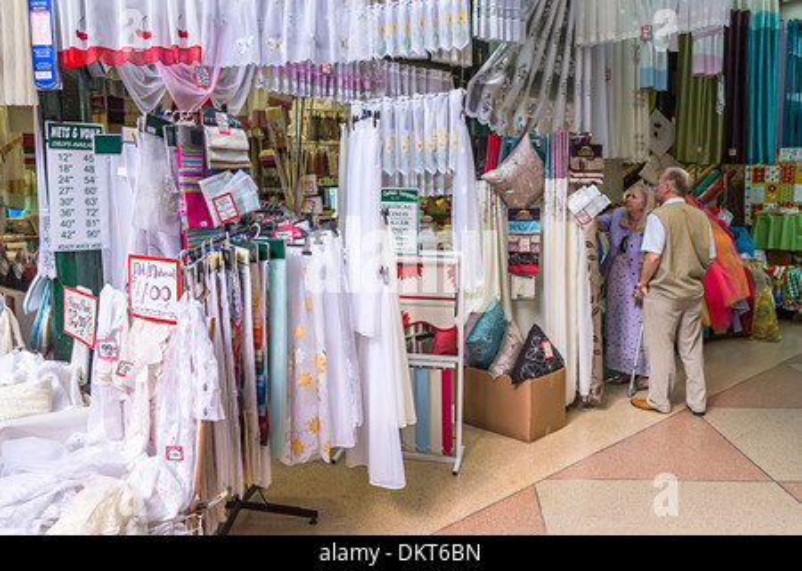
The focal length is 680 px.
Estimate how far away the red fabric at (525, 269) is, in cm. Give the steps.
Endpoints: (508, 269), (539, 269)
True size ≈ 21.9 cm
Size in the image = 539 − 508 = 31 px
Depth = focal length × true size / size in the image = 680 × 21.9 / 31 = 480.4 cm
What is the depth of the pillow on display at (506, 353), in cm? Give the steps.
Endpoints: (517, 324), (494, 379)
True size ≈ 37.9 cm
Size in the image = √((517 − 494)² + (379 − 324)²) = 60 px
Depth = focal length × true size / size in the image = 680 × 37.9 / 60 = 429.5 cm
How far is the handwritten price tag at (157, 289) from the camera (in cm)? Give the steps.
Endpoints: (154, 257), (154, 322)
True size ≈ 23.4 cm
Size in the image = 322 − 257 = 65 px
Depth = focal length × true size / size in the image = 680 × 23.4 / 65 = 244.8 cm
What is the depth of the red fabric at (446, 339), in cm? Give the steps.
Endpoints: (445, 329), (445, 355)
True size ≈ 15.4 cm
Size in the image = 355 − 329 = 26 px
Depth = focal length × true size / size in the image = 680 × 15.4 / 26 = 402.8 cm
